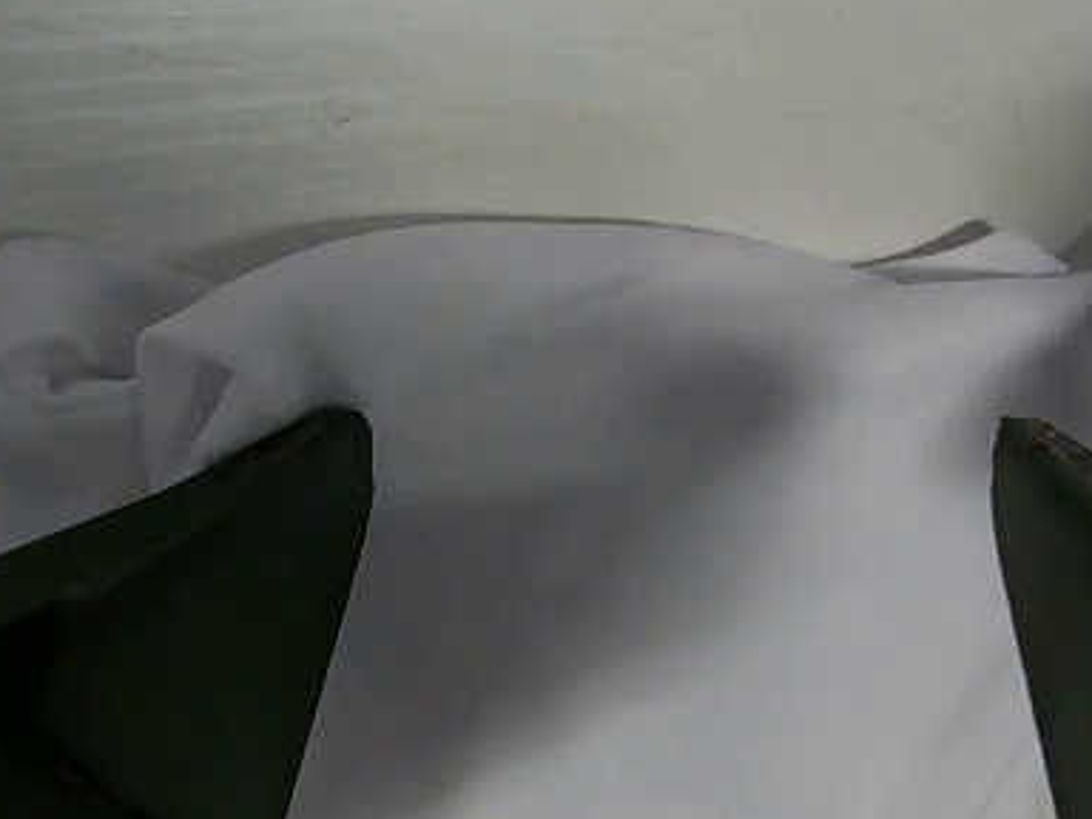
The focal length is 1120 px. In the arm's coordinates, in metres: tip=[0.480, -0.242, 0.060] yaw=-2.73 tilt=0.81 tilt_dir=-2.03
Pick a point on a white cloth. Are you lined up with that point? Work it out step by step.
White cloth: pixel (675, 703)
Going straight down, the gripper lands at: (561, 367)
Error right in the picture: about 0.022 m
Error up in the picture: about -0.078 m
Picture right, in the arm's axes = (cos(yaw), sin(yaw)) = (cos(-2.73), sin(-2.73)) = (-0.916, -0.400)
Picture up, in the arm's axes = (-sin(yaw), cos(yaw)) = (0.400, -0.916)
Move = error right * picture right + error up * picture up = 0.022 * (-0.916, -0.400) + (-0.078) * (0.400, -0.916) = (-0.051, 0.063) m
Target = tip + move = (0.480, -0.242) + (-0.051, 0.063) = (0.429, -0.179) m
Length of the move = sqrt((-0.051)^2 + 0.063^2) = 0.081 m
Lined up (within 0.02 m)? 0.081 >= 0.02, so no
